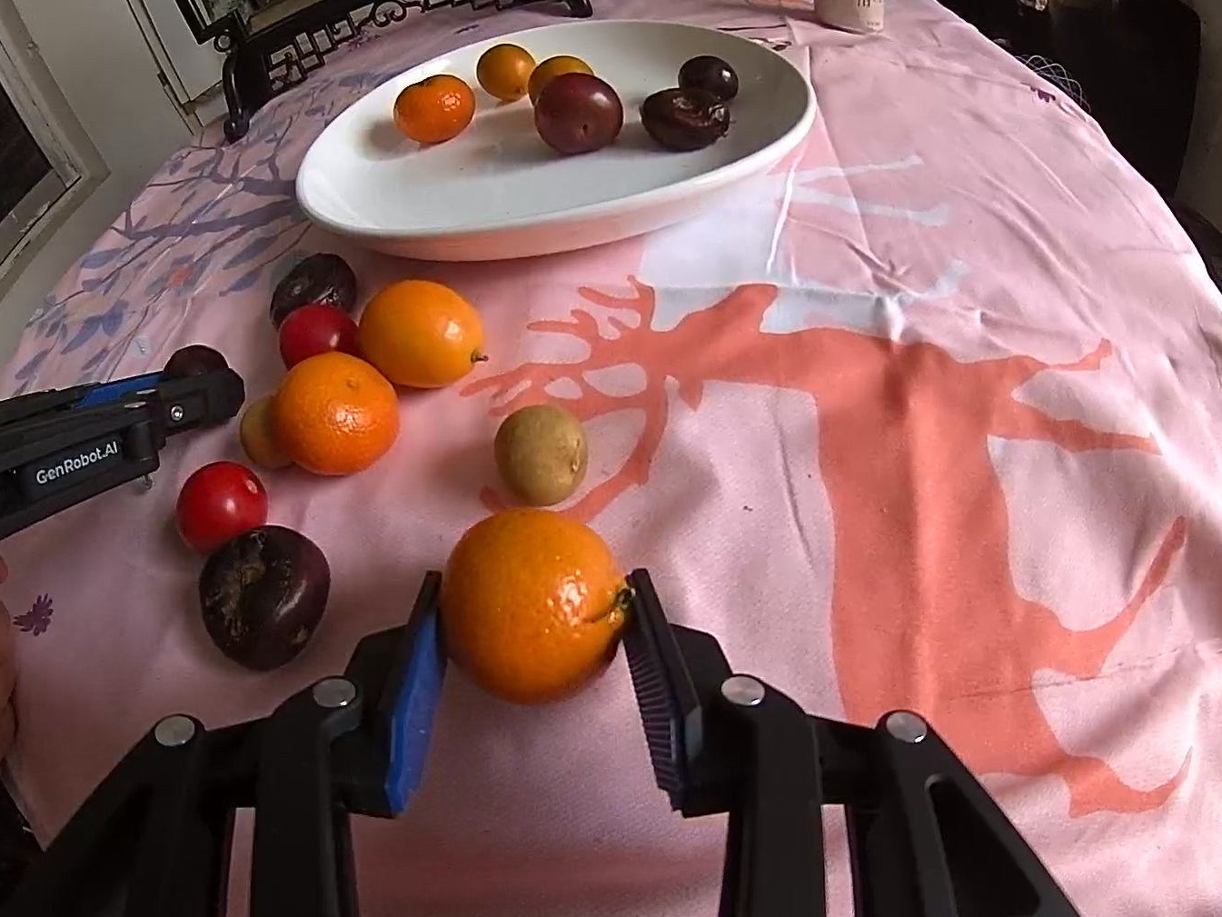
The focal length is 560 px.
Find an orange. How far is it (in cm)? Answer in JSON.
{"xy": [536, 596], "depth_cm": 9.9}
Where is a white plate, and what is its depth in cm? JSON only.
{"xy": [485, 194], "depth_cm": 23.2}
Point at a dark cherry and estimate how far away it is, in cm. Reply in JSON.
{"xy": [682, 120], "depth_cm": 20.9}
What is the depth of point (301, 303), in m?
0.200
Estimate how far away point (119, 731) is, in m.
0.128
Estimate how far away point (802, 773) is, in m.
0.056
